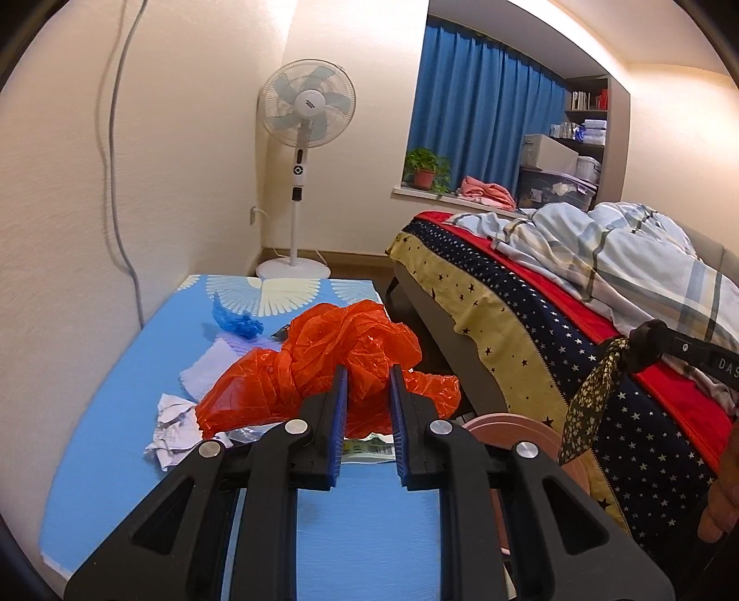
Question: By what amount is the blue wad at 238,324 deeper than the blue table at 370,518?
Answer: 19 centimeters farther.

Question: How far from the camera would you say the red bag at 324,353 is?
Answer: The depth is 12 centimeters.

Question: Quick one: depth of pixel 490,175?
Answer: Roughly 221 centimeters from the viewpoint.

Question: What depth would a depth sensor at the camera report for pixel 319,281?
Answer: 65 centimeters from the camera.

